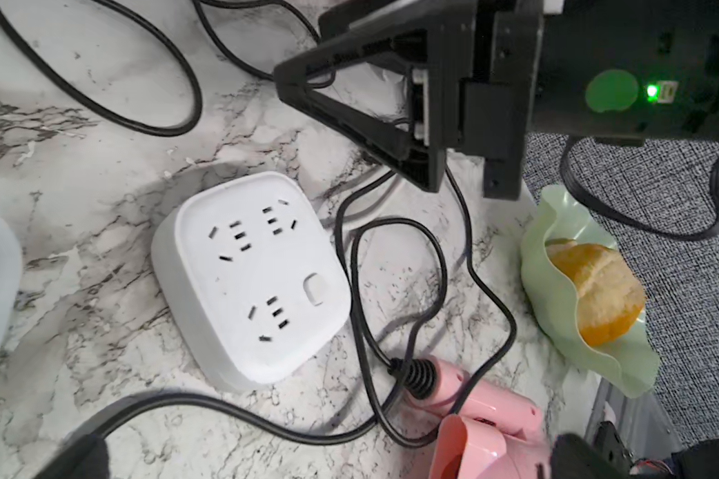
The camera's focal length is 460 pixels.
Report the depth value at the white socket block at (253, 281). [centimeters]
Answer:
23.0 cm
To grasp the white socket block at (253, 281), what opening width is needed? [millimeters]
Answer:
98 mm
